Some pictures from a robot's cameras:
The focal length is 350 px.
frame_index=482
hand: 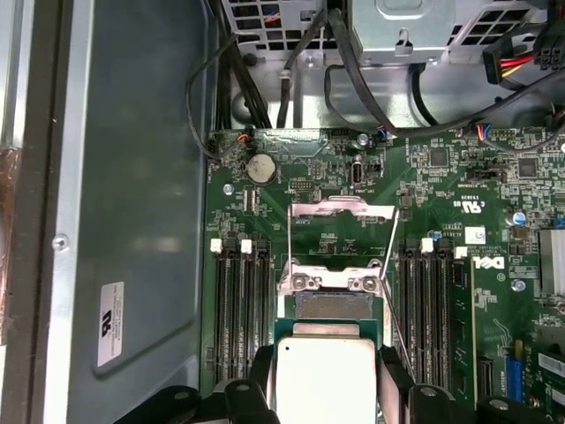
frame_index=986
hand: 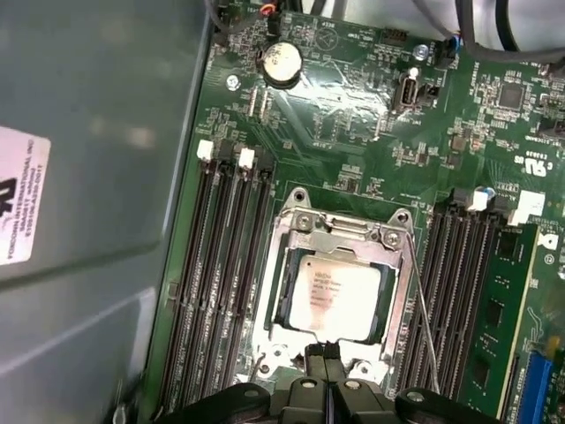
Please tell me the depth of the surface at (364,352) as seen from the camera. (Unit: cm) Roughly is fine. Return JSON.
{"estimate_cm": 18}
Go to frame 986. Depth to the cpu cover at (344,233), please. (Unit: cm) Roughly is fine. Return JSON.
{"estimate_cm": 18}
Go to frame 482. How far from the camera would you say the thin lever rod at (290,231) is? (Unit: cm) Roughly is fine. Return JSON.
{"estimate_cm": 23}
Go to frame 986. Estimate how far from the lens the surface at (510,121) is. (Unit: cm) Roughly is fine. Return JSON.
{"estimate_cm": 18}
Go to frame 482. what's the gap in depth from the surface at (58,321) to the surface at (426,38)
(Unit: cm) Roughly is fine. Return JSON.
{"estimate_cm": 7}
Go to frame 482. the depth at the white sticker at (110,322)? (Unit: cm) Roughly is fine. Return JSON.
{"estimate_cm": 14}
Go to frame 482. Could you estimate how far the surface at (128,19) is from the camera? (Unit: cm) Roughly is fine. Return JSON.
{"estimate_cm": 14}
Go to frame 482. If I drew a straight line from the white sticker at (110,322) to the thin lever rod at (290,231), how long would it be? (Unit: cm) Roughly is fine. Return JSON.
{"estimate_cm": 13}
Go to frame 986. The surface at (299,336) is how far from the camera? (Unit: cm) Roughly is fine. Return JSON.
{"estimate_cm": 18}
